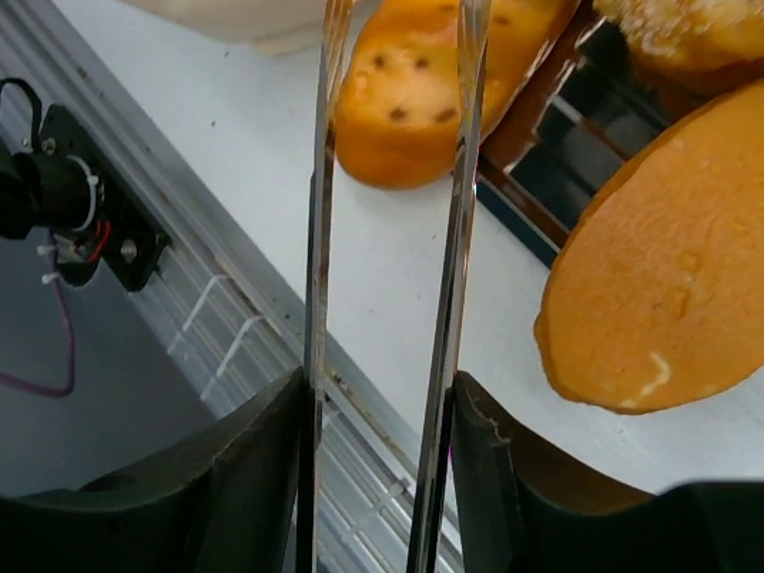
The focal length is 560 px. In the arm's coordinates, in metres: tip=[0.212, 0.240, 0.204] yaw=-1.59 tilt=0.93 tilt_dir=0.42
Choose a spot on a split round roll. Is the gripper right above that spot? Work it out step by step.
Split round roll: pixel (701, 260)
Going straight down, the gripper lands at: (560, 328)
Error right in the picture: about 0.071 m
Error up in the picture: about 0.035 m
Picture right, in the arm's axes = (cos(yaw), sin(yaw)) = (cos(-1.59), sin(-1.59)) = (-0.019, -1.000)
Picture up, in the arm's axes = (-sin(yaw), cos(yaw)) = (1.000, -0.019)
Move = error right * picture right + error up * picture up = 0.071 * (-0.019, -1.000) + 0.035 * (1.000, -0.019) = (0.034, -0.072) m
Goal = tip + move = (0.212, 0.240) + (0.034, -0.072) = (0.246, 0.168) m
Length of the move = sqrt(0.034^2 + (-0.072)^2) = 0.080 m
Lined up (within 0.02 m)? 0.080 >= 0.02, so no
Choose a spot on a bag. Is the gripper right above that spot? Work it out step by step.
Bag: pixel (264, 7)
Going straight down, the gripper lands at: (560, 328)
Error right in the picture: about -0.128 m
Error up in the picture: about 0.163 m
Picture right, in the arm's axes = (cos(yaw), sin(yaw)) = (cos(-1.59), sin(-1.59)) = (-0.019, -1.000)
Picture up, in the arm's axes = (-sin(yaw), cos(yaw)) = (1.000, -0.019)
Move = error right * picture right + error up * picture up = -0.128 * (-0.019, -1.000) + 0.163 * (1.000, -0.019) = (0.165, 0.125) m
Goal = tip + move = (0.212, 0.240) + (0.165, 0.125) = (0.377, 0.365) m
Length of the move = sqrt(0.165^2 + 0.125^2) = 0.207 m
Lined up (within 0.02 m)? 0.207 >= 0.02, so no
